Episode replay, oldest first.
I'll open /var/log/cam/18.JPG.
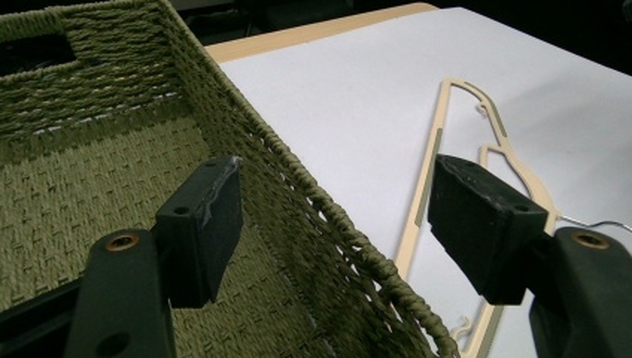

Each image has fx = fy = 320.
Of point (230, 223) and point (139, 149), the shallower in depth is point (230, 223).
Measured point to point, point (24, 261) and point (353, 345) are 249 mm apart.
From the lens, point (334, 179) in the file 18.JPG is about 324 mm away.
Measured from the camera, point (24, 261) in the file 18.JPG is 241 mm away.
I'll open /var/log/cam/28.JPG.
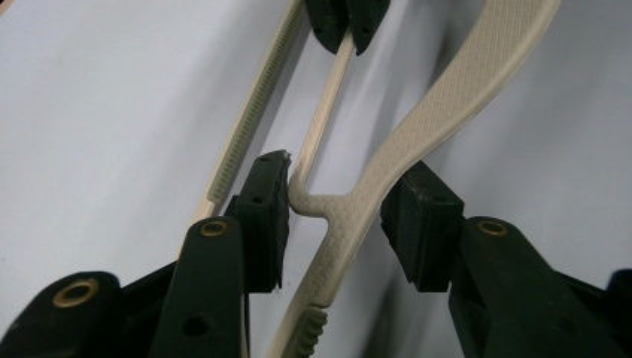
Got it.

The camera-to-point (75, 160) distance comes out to 190 mm.
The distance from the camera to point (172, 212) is 154 mm.
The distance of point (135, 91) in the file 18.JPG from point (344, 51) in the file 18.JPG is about 310 mm.
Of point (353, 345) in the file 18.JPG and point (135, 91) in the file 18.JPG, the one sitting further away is point (135, 91) in the file 18.JPG.
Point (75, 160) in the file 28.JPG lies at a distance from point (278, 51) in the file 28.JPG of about 135 mm.
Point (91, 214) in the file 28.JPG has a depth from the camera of 168 mm.
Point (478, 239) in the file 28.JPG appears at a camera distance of 69 mm.
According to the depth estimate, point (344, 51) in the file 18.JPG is 512 mm from the camera.
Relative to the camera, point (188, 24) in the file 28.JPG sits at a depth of 214 mm.
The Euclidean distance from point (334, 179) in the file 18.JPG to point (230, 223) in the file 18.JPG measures 234 mm.
